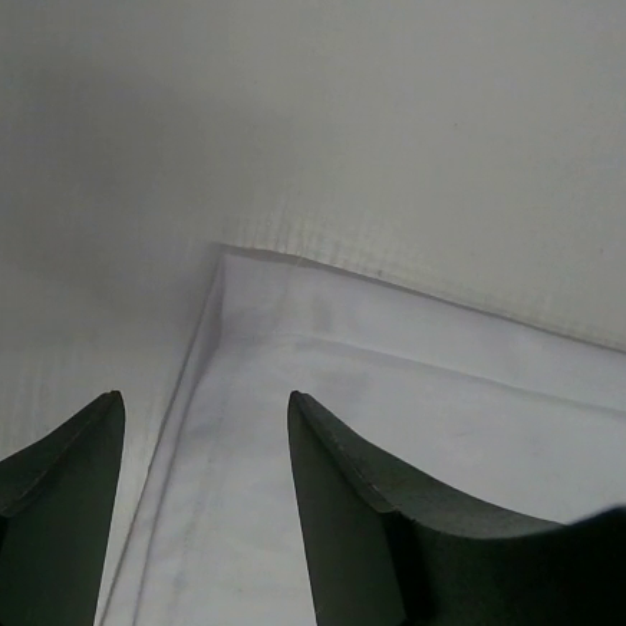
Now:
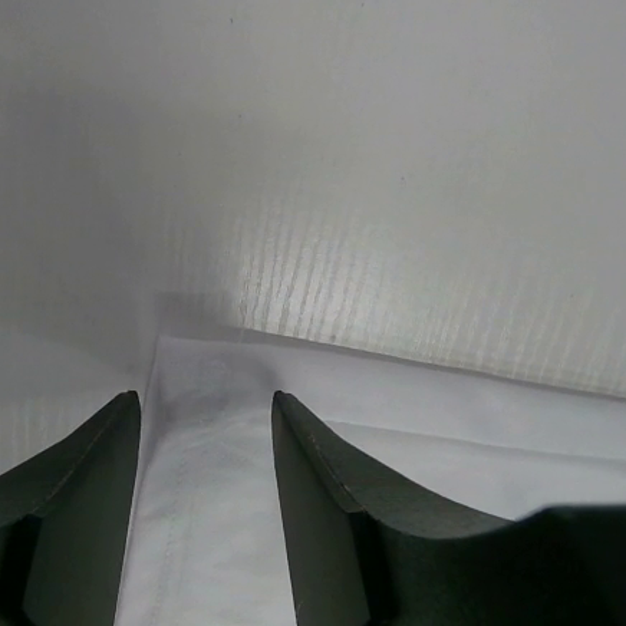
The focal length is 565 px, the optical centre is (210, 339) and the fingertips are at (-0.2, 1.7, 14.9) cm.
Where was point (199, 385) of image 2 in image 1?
[255, 303]
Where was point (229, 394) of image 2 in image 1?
[280, 317]
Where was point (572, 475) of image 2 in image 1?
[590, 425]
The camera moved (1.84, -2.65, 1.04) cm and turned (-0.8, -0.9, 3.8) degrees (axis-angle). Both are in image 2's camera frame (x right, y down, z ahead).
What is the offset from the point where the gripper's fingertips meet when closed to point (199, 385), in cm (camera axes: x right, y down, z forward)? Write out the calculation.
Match in image 1: (255, 303)
Lens distortion: small
Without the rotation = (255, 303) rotated by (0.8, 0.9, -3.8) degrees = (261, 292)
Shift in y = 292 − 385 = -93 px
Pixels from centre = 292 − 339 = -47 px
Depth = (focal length × move down − pixels from centre × move ahead) / shift = (565 × (-2.65) − (-47) × 1.04) / (-93) = (-1497.25 − (-48.88)) / (-93) = -1448.37 / (-93) = 15.6 cm
Right of the camera = (x − centre x) × depth / focal length = (199 − 210) × 15.6 / 565 = -0.3 cm
Down from the camera = (y − centre y) × depth / focal length = (385 − 339) × 15.6 / 565 = 1.3 cm
Offset = (right, down, depth) − fingertips = (-0.3, 1.3, 15.6) − (-0.2, 1.7, 14.9) = (-0.1, -0.4, 0.7) cm
Between the fingers? maybe
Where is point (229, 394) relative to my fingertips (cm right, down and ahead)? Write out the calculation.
Match in image 1: (280, 317)
Lens distortion: small
Without the rotation = (280, 317) rotated by (0.8, 0.9, -3.8) degrees = (287, 304)
Shift in y = 304 − 394 = -90 px
Pixels from centre = 304 − 339 = -35 px
Depth = (focal length × move down − pixels from centre × move ahead) / shift = (565 × (-2.65) − (-35) × 1.04) / (-90) = (-1497.25 − (-36.4)) / (-90) = -1460.85 / (-90) = 16.2 cm
Right of the camera = (x − centre x) × depth / focal length = (229 − 210) × 16.2 / 565 = 0.5 cm
Down from the camera = (y − centre y) × depth / focal length = (394 − 339) × 16.2 / 565 = 1.6 cm
Offset = (right, down, depth) − fingertips = (0.5, 1.6, 16.2) − (-0.2, 1.7, 14.9) = (0.7, -0.1, 1.3) cm
Between the fingers? maybe
